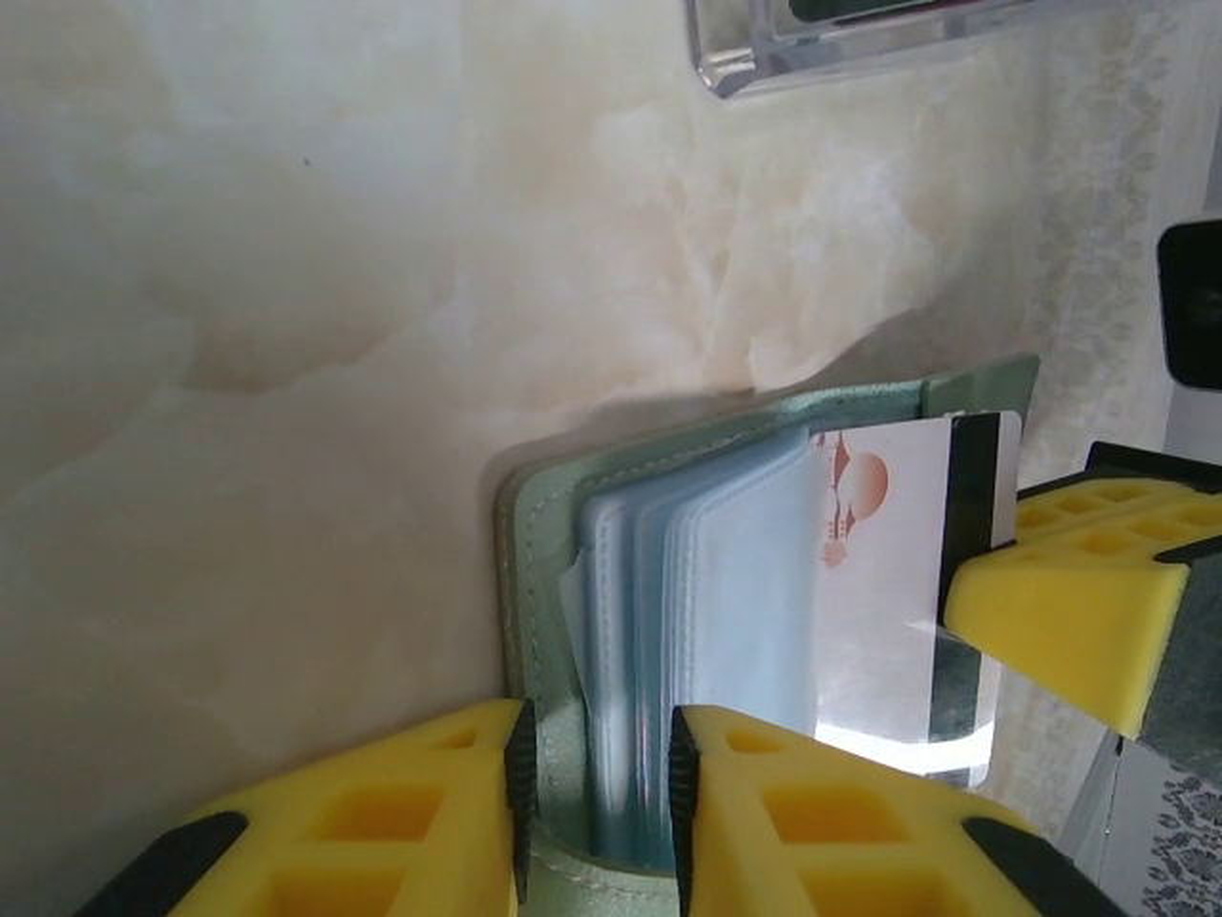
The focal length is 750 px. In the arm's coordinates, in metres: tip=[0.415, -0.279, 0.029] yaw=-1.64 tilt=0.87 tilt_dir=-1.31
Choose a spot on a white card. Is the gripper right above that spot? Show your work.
White card: pixel (888, 556)
Spot straight below the gripper: (554, 714)
Gap right in the picture ≈ 0.078 m
Gap up in the picture ≈ 0.005 m
Picture right, in the arm's axes = (cos(yaw), sin(yaw)) = (cos(-1.64), sin(-1.64)) = (-0.069, -0.998)
Picture up, in the arm's axes = (-sin(yaw), cos(yaw)) = (0.998, -0.069)
Move = gap right × picture right + gap up × picture up = 0.078 × (-0.069, -0.998) + 0.005 × (0.998, -0.069) = (0.000, -0.078) m
Goal = tip + move = (0.415, -0.279) + (0.000, -0.078) = (0.415, -0.357) m
Distance to move = √(0.000² + (-0.078)²) = 0.078 m
Lined up (within 0.02 m)? 0.078 ≥ 0.02, so no
